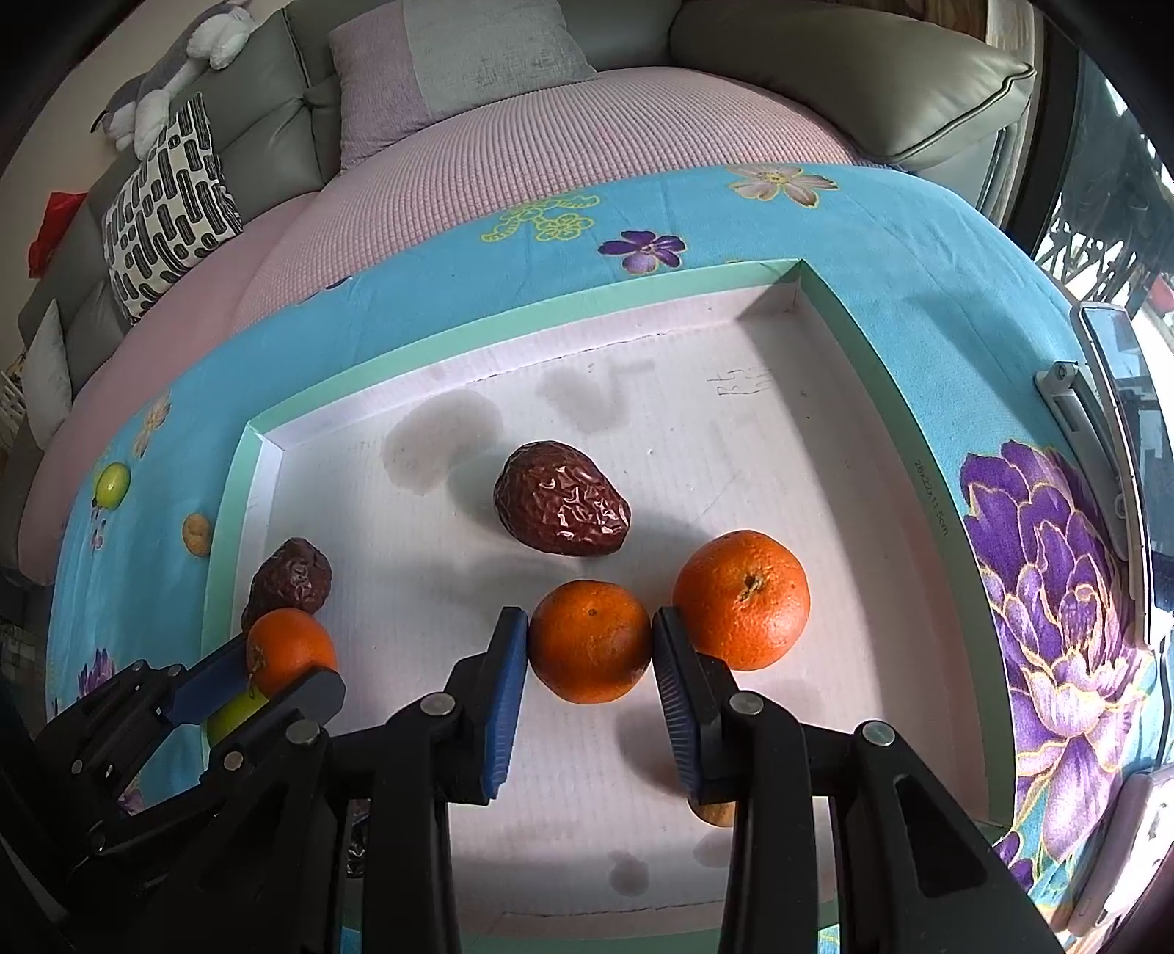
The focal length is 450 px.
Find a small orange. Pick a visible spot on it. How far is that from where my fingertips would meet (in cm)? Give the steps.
Where the fingertips would meet: at (588, 628), depth ≈ 12.9 cm
Small orange: at (588, 643), depth ≈ 11.2 cm
Forward = object depth − fingertip depth = 11.2 − 12.9 = -1.7 cm
Right of the fingertips ≈ 0.0 cm
Down from the fingertips ≈ -0.1 cm
Total distance = √(forward² + right² + down²) = √((-1.7)² + 0.0² + (-0.1)²) = 1.7 cm
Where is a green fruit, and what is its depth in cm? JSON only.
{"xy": [250, 700], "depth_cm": 12.7}
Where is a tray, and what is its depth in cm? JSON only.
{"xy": [706, 389], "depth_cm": 17.3}
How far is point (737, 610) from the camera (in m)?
0.107
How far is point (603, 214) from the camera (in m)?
0.247
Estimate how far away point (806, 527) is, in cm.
14.2
